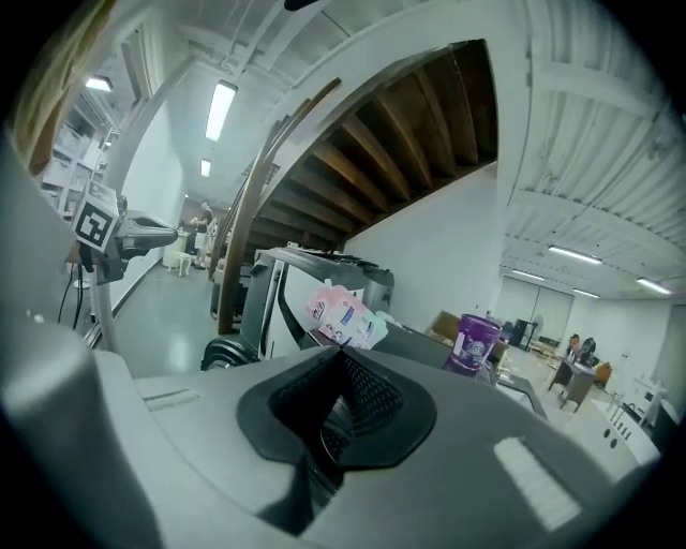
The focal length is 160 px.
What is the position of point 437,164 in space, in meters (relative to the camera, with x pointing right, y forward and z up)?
(0.917, 1.256, 0.991)

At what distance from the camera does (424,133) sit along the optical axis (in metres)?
0.950

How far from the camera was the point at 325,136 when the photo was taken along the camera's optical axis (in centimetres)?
86.3

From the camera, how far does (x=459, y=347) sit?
47.5 cm

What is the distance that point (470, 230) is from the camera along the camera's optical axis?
1.314 meters

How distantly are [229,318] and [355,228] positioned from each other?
1.838 meters

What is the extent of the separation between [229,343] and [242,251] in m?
1.178

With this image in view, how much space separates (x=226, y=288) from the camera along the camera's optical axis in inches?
55.09

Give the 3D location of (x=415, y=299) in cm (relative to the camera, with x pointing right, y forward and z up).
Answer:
(76.9, 159.1, -33.6)

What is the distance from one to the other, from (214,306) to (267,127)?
237.8cm

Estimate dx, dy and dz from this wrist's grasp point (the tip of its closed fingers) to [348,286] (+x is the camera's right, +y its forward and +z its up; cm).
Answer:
(4.1, 70.9, -4.4)

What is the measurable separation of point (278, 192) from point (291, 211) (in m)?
0.392

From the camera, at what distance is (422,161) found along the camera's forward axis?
3.901ft

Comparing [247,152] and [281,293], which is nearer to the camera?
[281,293]

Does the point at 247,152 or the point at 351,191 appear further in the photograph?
the point at 247,152

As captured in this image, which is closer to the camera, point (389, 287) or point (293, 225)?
point (389, 287)

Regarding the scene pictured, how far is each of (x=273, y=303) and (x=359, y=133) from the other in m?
1.200

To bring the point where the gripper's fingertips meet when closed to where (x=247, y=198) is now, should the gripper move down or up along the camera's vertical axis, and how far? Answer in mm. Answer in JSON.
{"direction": "up", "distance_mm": 710}

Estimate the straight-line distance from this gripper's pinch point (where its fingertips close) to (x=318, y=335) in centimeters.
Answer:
41.2

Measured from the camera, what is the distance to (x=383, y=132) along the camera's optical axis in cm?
95.1

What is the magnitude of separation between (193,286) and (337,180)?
2.894 m

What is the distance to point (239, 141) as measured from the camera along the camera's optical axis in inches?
74.17

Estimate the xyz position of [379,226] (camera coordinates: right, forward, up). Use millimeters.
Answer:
(459, 1896, 500)

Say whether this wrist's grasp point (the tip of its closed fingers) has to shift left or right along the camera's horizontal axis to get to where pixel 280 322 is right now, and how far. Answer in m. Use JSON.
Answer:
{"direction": "left", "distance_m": 0.306}

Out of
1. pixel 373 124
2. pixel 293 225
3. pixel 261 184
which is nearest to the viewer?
pixel 373 124

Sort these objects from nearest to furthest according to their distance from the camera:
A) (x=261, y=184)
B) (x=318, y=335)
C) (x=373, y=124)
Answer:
1. (x=318, y=335)
2. (x=373, y=124)
3. (x=261, y=184)

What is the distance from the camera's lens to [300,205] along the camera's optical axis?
1.471m
